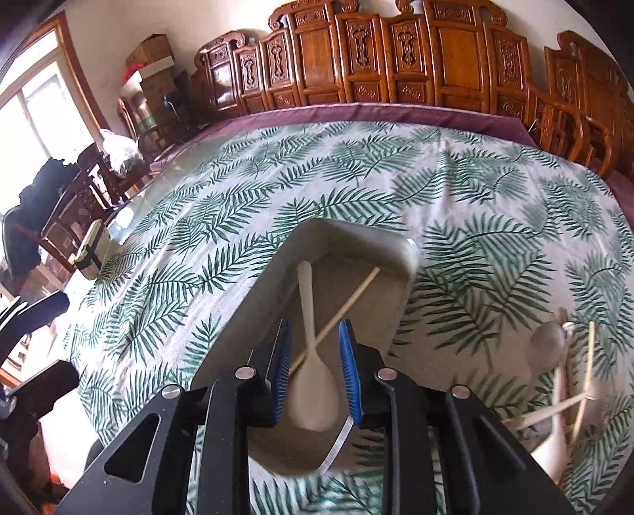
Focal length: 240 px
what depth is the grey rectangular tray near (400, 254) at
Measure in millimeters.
~212 mm.
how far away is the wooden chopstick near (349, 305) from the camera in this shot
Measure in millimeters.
~232 mm.
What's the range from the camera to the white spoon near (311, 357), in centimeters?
~20.7 cm.
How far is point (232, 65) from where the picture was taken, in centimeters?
~109.1 cm.
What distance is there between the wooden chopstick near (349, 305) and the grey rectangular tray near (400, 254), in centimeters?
~6.9 cm.
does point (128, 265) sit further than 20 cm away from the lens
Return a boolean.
True
